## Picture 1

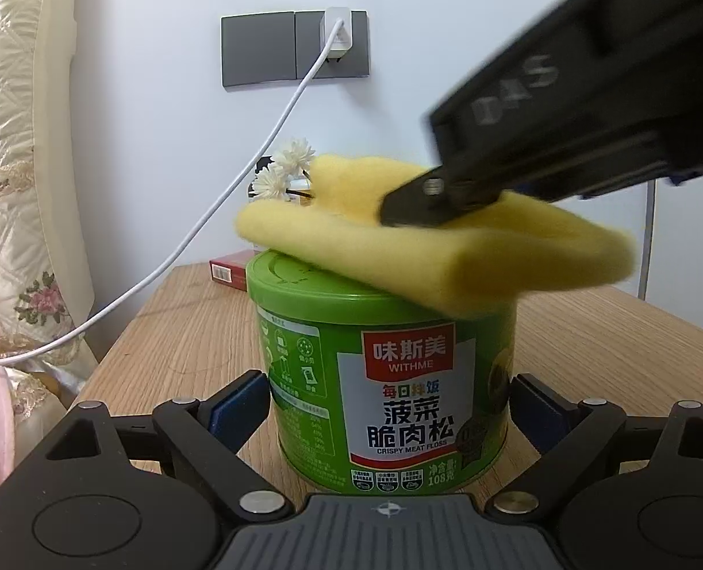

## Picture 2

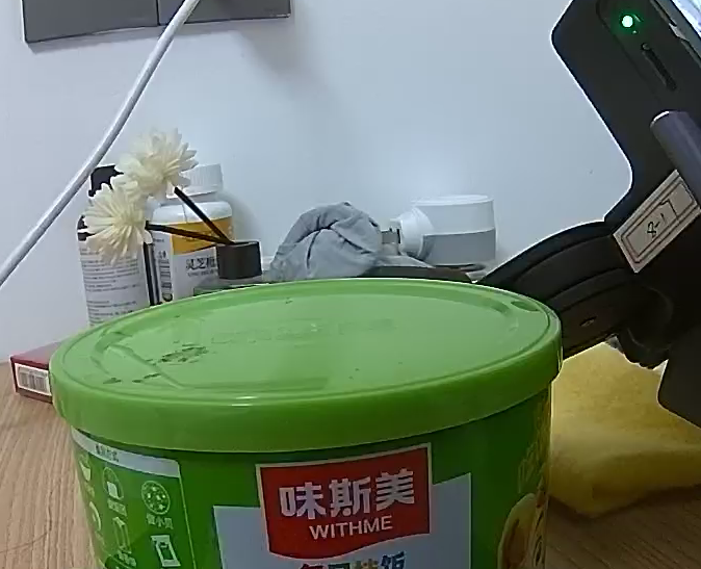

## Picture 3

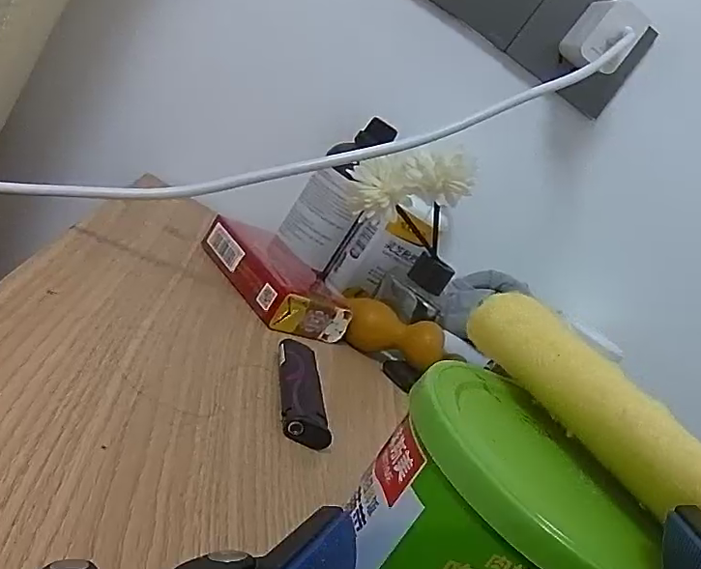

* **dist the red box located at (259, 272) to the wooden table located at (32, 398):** 19.1 cm
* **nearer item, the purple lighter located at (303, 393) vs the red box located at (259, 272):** the purple lighter
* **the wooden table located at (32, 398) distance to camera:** 20.7 cm
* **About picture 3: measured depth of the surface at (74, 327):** 26.0 cm
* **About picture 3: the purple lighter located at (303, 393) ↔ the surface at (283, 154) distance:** 24.1 cm
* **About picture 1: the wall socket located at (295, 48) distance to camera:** 43.9 cm
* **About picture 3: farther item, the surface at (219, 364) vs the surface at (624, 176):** the surface at (624, 176)
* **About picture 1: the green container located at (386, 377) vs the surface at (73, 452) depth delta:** 3.4 cm
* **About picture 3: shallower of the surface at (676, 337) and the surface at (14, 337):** the surface at (14, 337)
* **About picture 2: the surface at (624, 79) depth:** 18.6 cm
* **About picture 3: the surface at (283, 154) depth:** 50.1 cm
